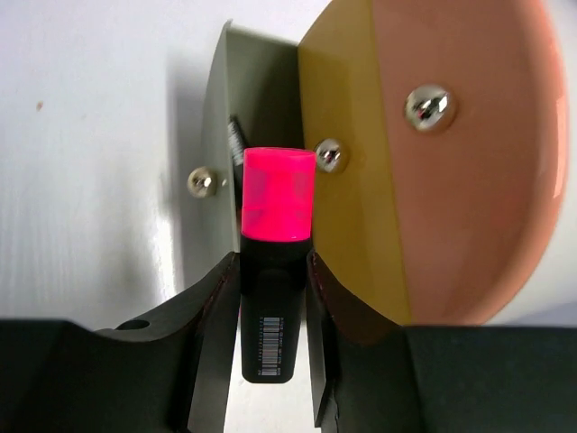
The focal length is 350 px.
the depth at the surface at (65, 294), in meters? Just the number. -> 0.257
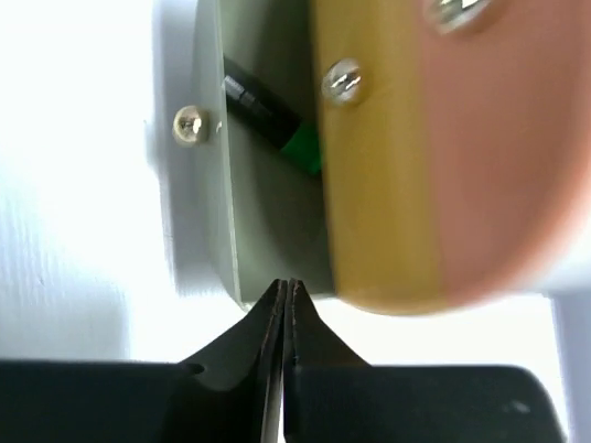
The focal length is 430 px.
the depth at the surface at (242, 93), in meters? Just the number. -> 0.296
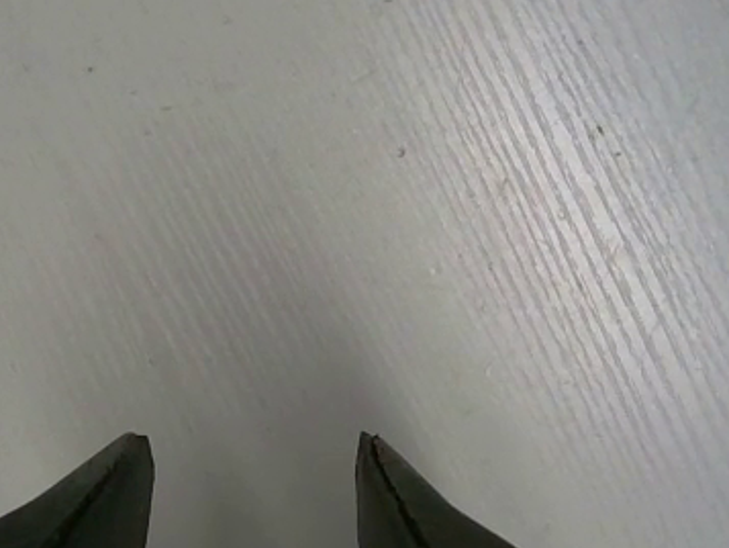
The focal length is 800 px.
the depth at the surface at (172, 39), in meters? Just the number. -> 0.242
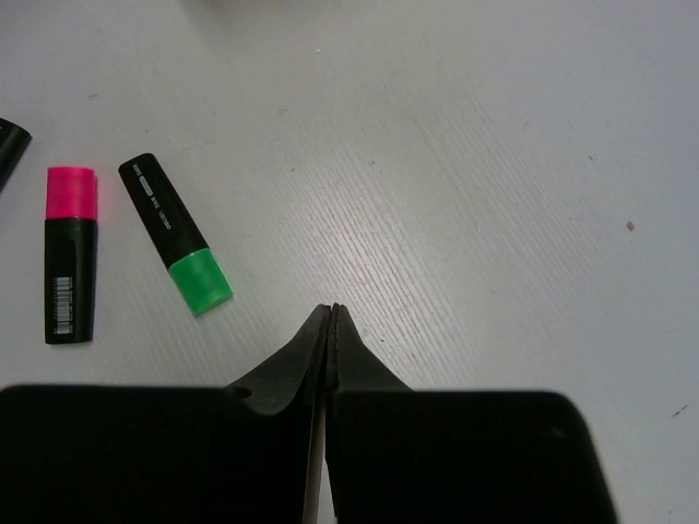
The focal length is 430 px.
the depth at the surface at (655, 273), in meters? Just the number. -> 0.295
